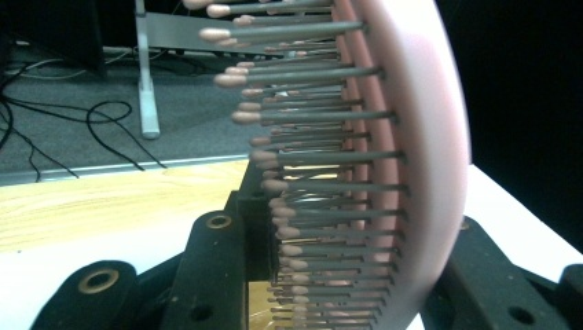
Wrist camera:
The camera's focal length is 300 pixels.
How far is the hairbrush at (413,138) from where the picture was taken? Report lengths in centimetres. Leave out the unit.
5.1

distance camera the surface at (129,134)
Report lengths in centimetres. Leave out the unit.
125.1

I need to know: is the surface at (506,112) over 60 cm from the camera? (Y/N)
Y.

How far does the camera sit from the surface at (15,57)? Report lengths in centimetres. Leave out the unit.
145.5

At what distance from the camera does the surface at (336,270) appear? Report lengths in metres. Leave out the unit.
0.071

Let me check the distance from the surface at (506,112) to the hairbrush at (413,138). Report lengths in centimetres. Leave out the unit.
130.6

